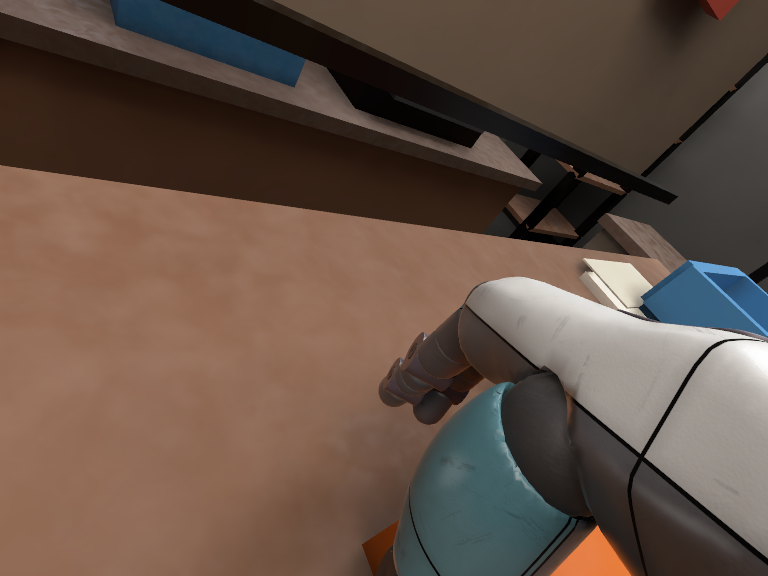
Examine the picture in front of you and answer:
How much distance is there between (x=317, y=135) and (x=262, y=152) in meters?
0.186

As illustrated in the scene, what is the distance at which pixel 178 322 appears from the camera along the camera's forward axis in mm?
278

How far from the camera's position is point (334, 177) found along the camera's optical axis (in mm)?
1569

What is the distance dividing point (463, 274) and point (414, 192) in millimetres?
1364

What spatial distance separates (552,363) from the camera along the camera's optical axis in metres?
0.095

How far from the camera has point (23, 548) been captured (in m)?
0.174

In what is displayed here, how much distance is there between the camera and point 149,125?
114.7 cm

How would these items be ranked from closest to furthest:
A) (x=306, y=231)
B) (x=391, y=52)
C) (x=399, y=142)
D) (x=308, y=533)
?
(x=308, y=533), (x=306, y=231), (x=391, y=52), (x=399, y=142)

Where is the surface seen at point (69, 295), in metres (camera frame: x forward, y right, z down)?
(0.254, -0.186, 0.004)

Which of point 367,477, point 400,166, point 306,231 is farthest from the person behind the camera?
point 400,166

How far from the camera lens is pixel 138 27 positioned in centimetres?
102.9

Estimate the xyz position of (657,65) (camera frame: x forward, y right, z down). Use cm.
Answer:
(82.5, 52.7, -42.9)

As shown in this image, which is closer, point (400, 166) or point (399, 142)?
point (399, 142)

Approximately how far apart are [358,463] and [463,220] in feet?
6.493

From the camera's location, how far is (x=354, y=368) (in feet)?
1.081

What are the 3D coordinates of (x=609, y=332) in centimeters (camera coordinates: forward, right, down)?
(8.9, 4.7, 0.9)

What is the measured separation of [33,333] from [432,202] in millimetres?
1800

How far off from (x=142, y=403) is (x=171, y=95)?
1.125m

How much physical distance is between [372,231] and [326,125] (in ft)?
3.169

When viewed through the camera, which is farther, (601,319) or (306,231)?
(306,231)

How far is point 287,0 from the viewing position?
468mm

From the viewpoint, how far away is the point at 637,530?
0.221 feet
